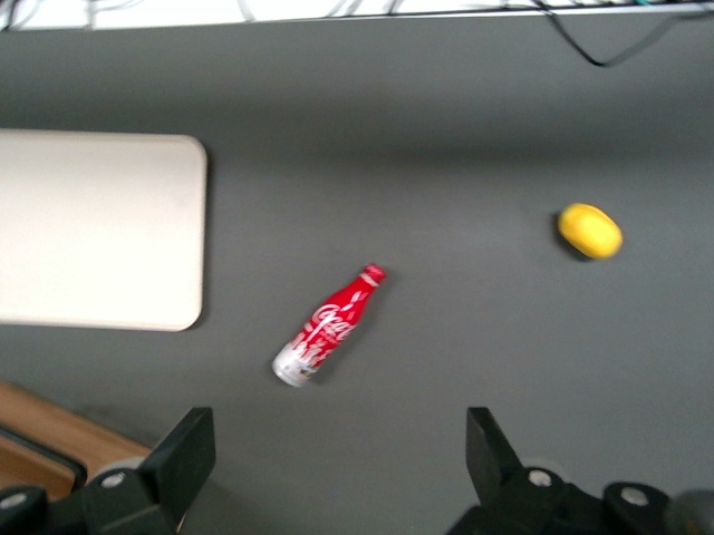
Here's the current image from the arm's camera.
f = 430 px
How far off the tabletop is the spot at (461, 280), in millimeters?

0 millimetres.

